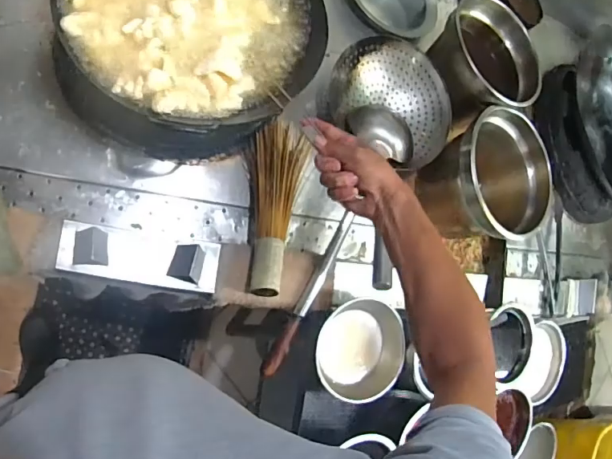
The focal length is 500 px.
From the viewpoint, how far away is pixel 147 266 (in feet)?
2.38

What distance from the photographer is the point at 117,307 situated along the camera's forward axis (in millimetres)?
1346

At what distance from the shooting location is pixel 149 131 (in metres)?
0.80

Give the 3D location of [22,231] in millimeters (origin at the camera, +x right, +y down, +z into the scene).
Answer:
(-419, 11, 653)

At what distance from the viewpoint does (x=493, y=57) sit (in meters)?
0.98

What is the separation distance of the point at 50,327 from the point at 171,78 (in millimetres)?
963

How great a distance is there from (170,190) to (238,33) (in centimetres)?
28.5

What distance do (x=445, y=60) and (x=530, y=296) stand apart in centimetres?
55.1

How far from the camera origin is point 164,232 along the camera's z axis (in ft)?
2.59

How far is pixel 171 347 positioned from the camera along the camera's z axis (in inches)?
54.46

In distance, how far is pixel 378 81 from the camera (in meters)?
0.92

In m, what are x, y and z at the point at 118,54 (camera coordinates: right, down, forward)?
(-0.255, -0.246, 0.622)

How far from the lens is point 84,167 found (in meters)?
0.75

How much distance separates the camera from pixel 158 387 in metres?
0.42

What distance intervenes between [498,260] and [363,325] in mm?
381

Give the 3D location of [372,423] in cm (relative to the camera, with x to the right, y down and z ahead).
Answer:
(14.9, 35.4, 87.1)
